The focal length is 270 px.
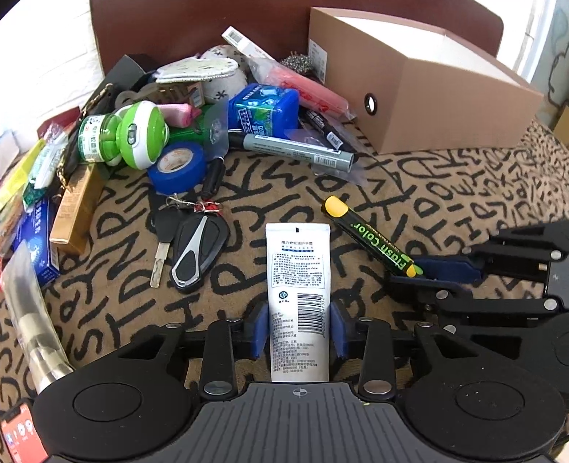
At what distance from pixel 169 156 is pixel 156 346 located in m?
0.209

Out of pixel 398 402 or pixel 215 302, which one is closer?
pixel 398 402

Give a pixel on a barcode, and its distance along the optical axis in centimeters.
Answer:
[311,313], 14.1 centimeters

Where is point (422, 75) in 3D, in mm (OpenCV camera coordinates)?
(125, -147, 199)

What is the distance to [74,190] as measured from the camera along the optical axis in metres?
0.192

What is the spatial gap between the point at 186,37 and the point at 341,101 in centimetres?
27.4

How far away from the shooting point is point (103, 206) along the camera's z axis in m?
0.220

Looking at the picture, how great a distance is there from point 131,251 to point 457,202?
1.008 ft

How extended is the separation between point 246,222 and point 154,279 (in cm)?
8.4

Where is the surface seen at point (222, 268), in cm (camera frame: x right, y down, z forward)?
(-4.4, 2.6, 18.8)

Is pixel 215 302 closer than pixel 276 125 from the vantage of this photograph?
Yes

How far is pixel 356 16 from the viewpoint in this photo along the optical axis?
0.348 metres

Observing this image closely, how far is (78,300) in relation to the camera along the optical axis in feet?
0.543

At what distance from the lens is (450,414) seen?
0.137 ft

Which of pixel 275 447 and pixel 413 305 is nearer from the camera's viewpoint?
pixel 275 447

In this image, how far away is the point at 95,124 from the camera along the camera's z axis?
18.2 cm

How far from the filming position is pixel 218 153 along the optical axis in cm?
23.9

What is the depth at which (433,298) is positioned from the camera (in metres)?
0.135
